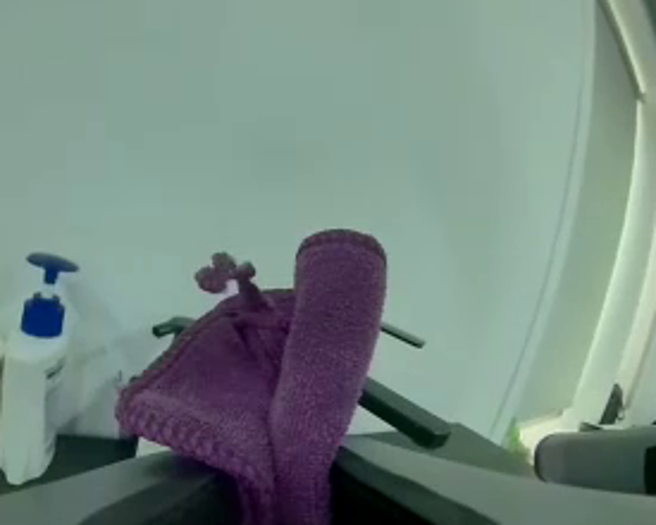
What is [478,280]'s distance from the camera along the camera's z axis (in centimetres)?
63.0

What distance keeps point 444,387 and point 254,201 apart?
1.658 feet

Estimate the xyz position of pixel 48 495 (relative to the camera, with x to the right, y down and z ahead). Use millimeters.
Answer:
(-55, 49, 53)

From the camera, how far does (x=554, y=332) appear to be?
1.408 metres

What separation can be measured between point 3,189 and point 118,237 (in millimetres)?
105

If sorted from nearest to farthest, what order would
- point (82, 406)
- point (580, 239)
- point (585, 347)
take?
point (82, 406), point (580, 239), point (585, 347)

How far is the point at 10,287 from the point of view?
0.751ft

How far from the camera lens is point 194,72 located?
288mm

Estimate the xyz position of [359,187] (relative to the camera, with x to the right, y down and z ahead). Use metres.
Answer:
(0.038, -0.090, 0.432)

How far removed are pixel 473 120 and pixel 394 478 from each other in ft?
1.901

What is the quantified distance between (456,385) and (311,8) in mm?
660

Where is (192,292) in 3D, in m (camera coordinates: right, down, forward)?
(-0.132, 0.030, 0.335)

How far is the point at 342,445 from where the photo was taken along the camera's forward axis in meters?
0.094

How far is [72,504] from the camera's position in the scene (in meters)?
0.052

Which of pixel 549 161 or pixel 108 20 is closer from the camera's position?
pixel 108 20

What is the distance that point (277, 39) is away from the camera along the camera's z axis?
0.329 m

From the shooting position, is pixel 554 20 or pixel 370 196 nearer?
pixel 370 196

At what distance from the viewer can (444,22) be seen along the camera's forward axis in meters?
0.469

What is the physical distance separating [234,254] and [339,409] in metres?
0.284

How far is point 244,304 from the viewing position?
0.323ft

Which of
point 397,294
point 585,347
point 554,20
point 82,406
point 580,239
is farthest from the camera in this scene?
point 585,347

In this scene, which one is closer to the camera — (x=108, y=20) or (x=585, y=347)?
(x=108, y=20)

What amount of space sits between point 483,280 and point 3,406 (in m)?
0.685
